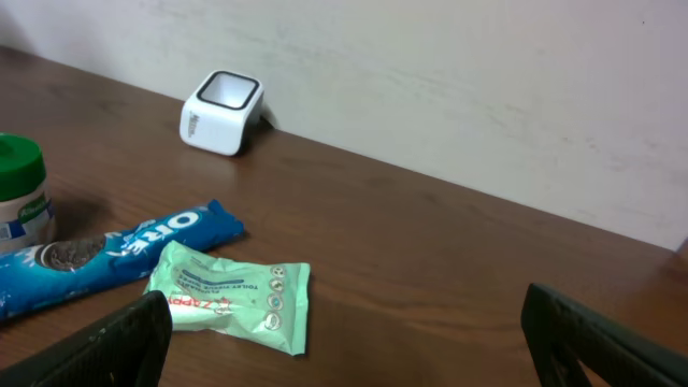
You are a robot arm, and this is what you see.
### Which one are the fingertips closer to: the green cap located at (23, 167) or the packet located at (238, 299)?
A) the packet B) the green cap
A)

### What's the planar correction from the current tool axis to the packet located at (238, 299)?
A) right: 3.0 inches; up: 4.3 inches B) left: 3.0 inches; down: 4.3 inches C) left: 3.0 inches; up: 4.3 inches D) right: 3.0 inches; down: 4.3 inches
B)

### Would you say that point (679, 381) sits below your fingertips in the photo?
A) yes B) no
A)

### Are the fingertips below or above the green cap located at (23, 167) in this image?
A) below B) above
A)

